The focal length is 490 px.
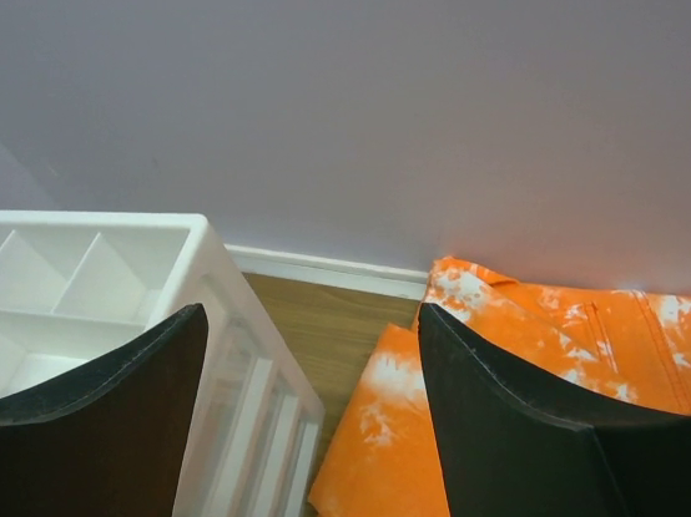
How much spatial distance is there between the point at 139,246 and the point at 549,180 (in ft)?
0.97

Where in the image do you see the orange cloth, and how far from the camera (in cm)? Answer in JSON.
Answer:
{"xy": [533, 330], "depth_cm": 40.6}

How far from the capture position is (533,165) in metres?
0.37

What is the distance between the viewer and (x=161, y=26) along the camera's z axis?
1.206 ft

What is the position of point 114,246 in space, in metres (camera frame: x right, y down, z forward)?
(-0.128, -0.007, 0.265)

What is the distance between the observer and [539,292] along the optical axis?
0.46 m

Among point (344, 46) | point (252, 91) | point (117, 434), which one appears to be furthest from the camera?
point (252, 91)

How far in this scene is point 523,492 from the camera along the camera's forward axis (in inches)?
2.76

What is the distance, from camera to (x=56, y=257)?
0.28 m

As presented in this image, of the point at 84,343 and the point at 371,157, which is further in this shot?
the point at 371,157

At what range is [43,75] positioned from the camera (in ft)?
1.49

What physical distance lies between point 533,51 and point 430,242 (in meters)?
0.21

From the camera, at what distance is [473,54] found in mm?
313

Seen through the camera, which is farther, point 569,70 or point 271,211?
point 271,211

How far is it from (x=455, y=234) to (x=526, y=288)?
0.08m

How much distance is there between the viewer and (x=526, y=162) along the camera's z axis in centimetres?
36.9

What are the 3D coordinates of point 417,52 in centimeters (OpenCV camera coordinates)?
(4.7, -13.7, 32.3)

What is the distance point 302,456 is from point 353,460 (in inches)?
1.59
